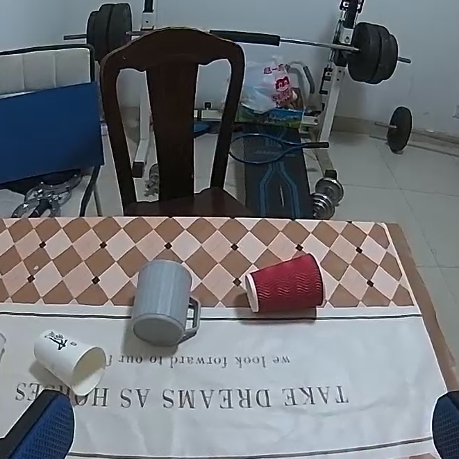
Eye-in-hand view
For the grey mug to get to the red ribbed cup near (285, 286), it must be dragged across the image to the right.
In this photo, the way the white paper cup near (76, 362) must go, left or right, to reach the red ribbed cup near (285, 286) is right.
Vertical direction in the photo, the red ribbed cup near (285, 286) to the white paper cup near (76, 362): down.
